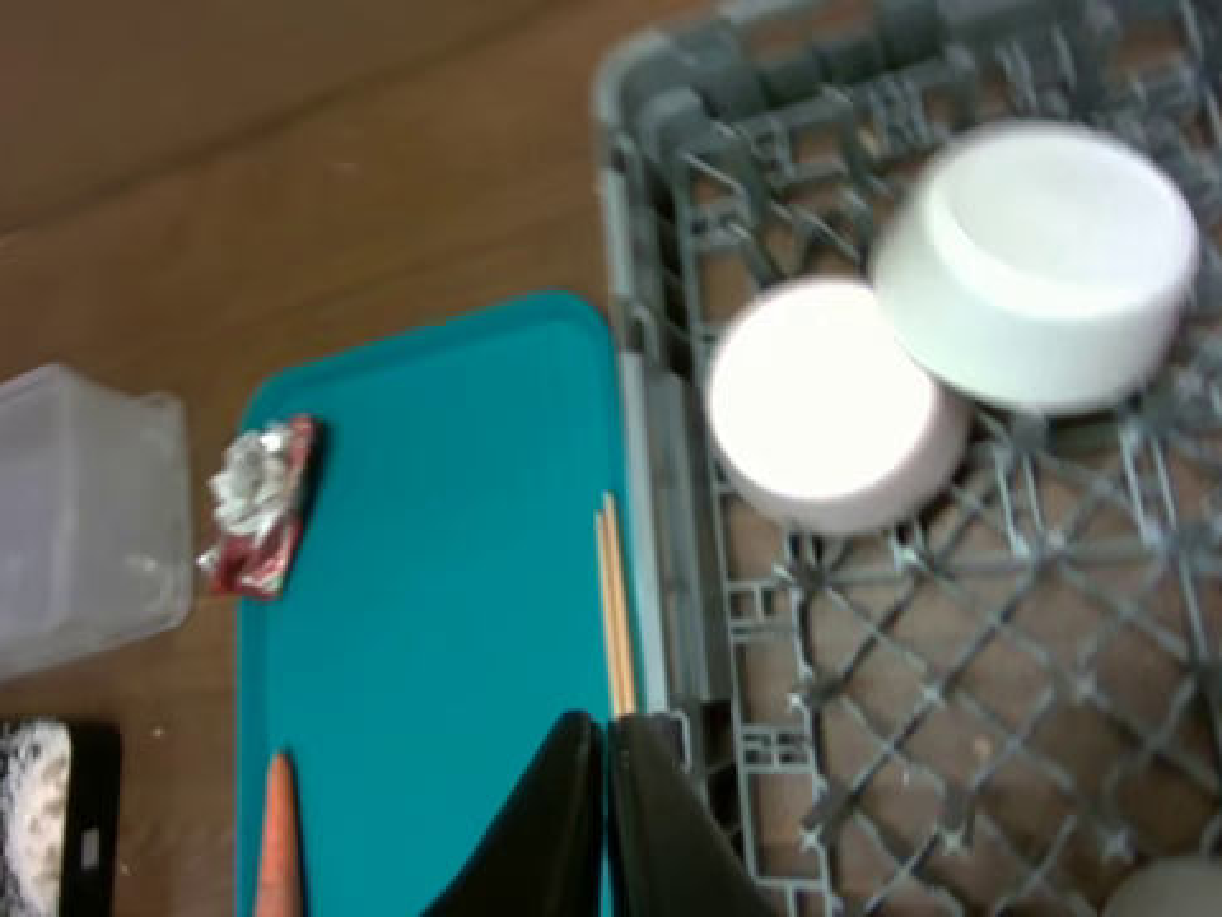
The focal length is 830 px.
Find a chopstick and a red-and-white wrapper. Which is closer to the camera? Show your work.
Chopstick: at (612, 564), depth ≈ 47.2 cm
Red-and-white wrapper: at (260, 485), depth ≈ 56.1 cm
Compare the depths: 47.2 < 56.1
Answer: chopstick
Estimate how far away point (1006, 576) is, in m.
0.380
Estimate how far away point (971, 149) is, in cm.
31.7
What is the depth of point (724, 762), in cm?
39.6
